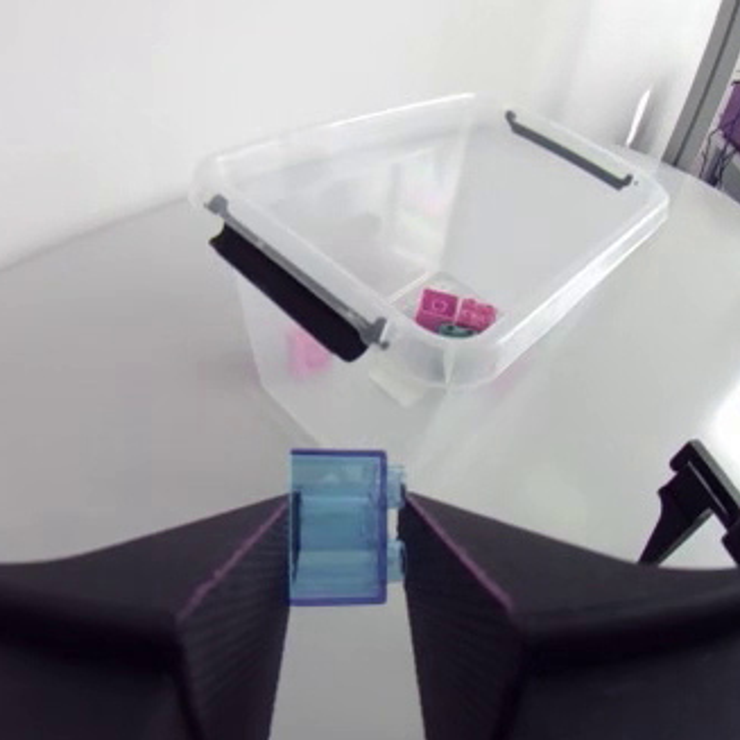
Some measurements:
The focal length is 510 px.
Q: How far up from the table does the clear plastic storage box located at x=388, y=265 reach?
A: 17.6 centimeters
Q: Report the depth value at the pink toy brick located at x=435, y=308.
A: 42.4 centimeters
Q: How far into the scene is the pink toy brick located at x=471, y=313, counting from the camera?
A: 42.2 centimeters
